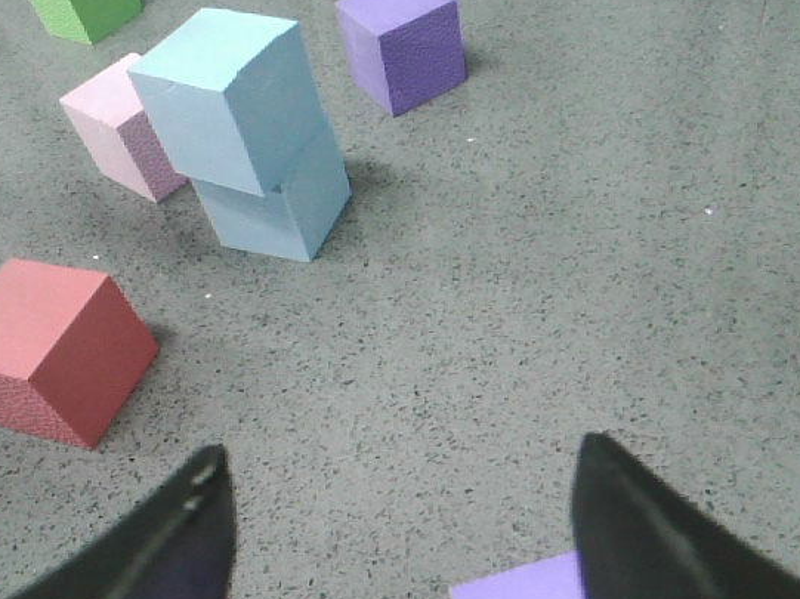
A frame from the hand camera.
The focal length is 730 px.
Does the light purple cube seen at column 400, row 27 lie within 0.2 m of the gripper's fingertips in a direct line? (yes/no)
no
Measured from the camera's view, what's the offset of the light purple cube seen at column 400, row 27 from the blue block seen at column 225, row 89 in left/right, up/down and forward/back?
0.075 m right, 0.077 m up, 0.137 m forward
